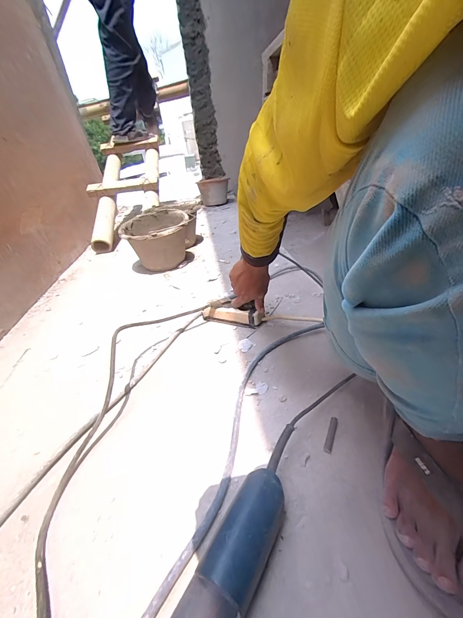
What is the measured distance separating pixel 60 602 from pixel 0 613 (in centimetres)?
6.2

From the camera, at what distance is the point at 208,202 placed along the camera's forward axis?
1.733 meters

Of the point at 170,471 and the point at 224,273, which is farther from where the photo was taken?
the point at 224,273

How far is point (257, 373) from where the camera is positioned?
0.530m

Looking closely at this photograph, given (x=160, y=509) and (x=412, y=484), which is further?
(x=160, y=509)

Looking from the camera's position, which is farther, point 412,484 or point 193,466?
point 193,466

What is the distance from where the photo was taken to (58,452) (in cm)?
42.5

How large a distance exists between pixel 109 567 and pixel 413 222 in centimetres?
43.6

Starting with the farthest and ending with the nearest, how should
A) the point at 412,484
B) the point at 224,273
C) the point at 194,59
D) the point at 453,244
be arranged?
the point at 194,59, the point at 224,273, the point at 412,484, the point at 453,244

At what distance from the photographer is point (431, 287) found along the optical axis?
0.352ft

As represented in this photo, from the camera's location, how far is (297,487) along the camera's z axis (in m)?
0.356

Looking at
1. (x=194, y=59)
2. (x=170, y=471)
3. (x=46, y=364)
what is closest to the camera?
(x=170, y=471)

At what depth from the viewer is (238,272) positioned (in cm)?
59.3

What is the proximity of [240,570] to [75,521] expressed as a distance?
0.757 feet

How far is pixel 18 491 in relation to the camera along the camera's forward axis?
0.388m

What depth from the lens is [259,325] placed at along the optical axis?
652 millimetres

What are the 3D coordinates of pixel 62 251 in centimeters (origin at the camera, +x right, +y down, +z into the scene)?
(-68.0, -23.0, 113.1)

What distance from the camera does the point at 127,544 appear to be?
332 millimetres

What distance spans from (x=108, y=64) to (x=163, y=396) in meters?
1.514

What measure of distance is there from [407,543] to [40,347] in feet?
2.558

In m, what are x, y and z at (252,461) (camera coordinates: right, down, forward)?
(0.030, 0.215, 0.396)

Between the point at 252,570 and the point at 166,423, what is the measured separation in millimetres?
246

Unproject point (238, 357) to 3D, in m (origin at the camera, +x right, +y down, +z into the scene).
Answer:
(0.015, 0.100, 0.576)
